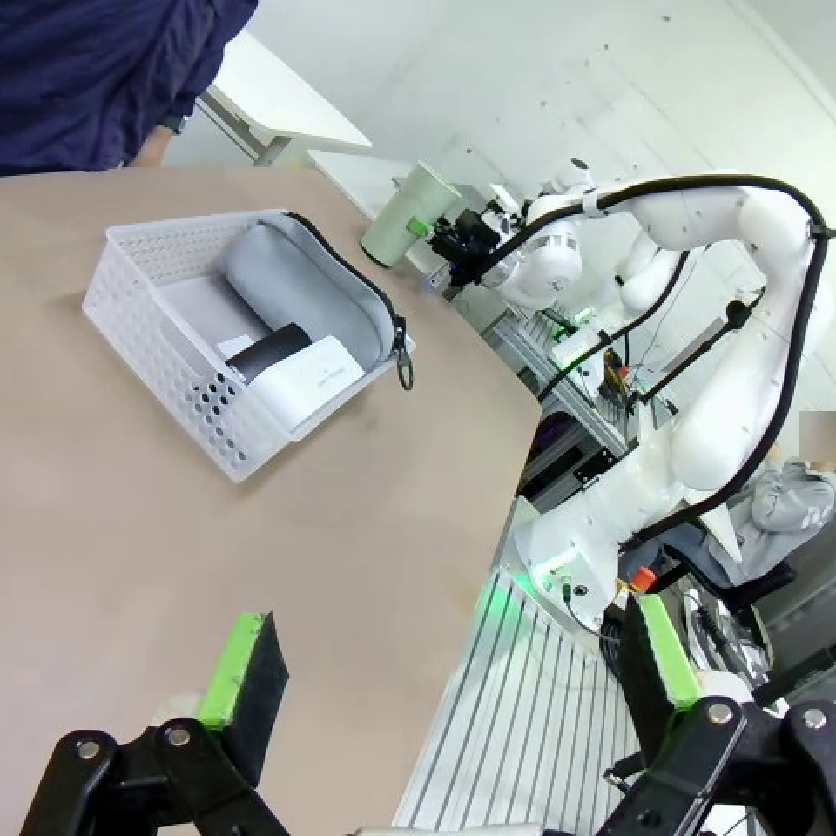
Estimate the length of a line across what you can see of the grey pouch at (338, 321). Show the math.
Physical size ≈ 25.1 cm
Edge pixels: (244, 232), (409, 388)
Apparent size = √((409 − 244)² + (388 − 232)²) = 227 px
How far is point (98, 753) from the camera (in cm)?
8.3
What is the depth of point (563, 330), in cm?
210.4
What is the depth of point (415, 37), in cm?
267.4
